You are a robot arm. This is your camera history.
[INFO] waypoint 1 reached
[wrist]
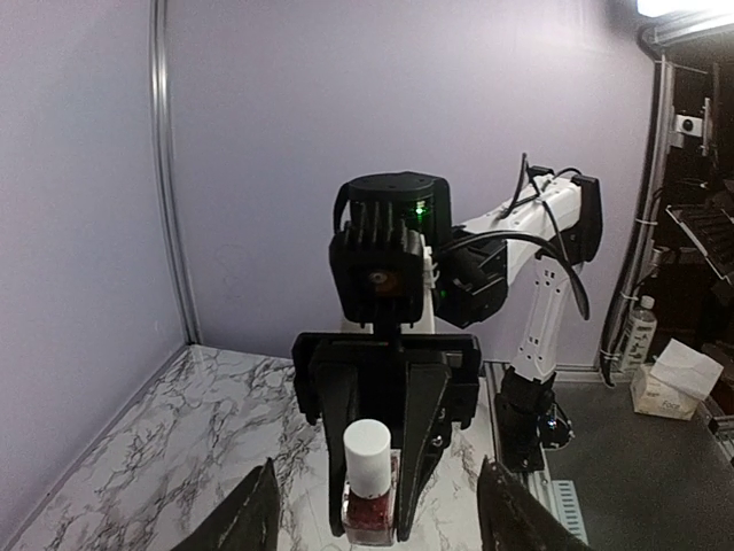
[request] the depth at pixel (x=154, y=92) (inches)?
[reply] 26.9 inches
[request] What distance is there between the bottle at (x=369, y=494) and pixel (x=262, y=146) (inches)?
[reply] 28.7 inches
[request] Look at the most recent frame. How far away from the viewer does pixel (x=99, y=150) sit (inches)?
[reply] 22.5 inches
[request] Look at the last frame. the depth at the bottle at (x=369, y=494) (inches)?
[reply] 5.2 inches
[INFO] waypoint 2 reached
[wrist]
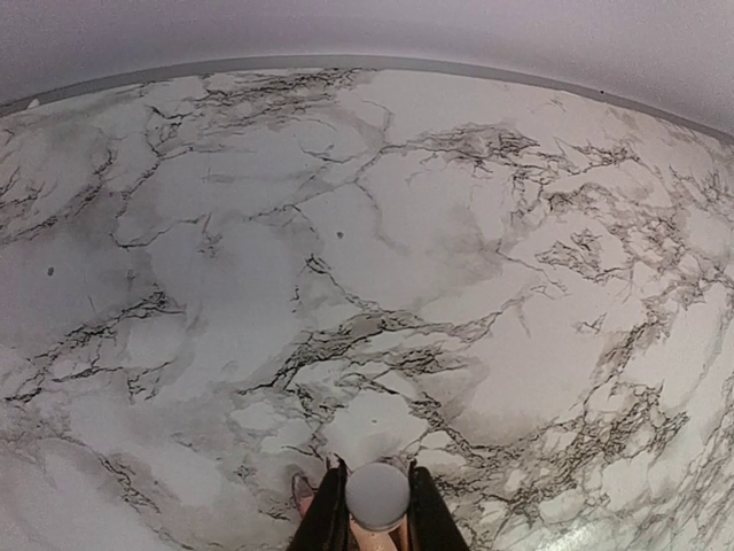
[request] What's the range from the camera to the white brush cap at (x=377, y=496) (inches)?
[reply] 3.0 inches
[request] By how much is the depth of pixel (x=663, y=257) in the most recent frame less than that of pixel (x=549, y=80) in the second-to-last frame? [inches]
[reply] 11.9 inches
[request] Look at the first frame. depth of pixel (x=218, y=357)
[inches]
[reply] 33.0 inches
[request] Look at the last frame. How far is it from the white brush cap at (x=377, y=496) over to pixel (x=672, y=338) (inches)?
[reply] 12.7 inches
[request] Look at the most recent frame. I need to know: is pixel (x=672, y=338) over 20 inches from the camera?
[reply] no
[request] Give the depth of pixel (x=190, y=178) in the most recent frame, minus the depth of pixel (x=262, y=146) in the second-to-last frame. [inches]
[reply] -20.5 inches
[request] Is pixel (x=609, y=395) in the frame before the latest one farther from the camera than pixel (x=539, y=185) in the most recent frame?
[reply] yes
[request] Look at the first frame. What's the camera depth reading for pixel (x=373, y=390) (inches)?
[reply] 7.8 inches
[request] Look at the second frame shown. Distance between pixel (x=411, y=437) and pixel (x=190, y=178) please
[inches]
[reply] 7.7 inches
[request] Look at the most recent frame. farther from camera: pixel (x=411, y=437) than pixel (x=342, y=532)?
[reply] yes
